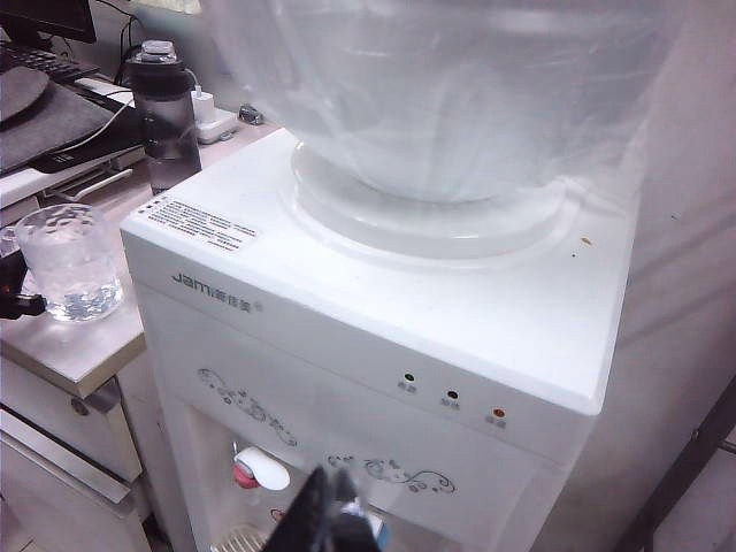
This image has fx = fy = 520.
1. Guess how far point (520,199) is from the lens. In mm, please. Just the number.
342
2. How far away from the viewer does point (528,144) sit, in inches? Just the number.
10.1
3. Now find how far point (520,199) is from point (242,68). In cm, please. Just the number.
18.7
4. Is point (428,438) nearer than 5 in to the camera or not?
No.
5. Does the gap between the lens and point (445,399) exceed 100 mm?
Yes.
